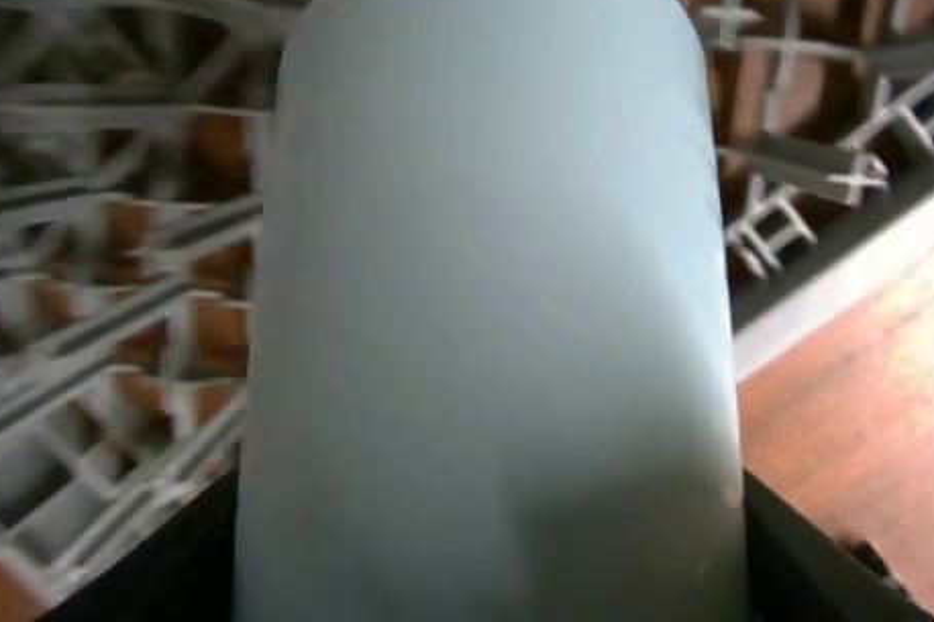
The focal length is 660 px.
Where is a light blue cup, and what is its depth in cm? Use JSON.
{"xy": [492, 255], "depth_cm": 6.7}
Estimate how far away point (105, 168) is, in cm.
26.6
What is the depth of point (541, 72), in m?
0.074
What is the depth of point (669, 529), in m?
0.067
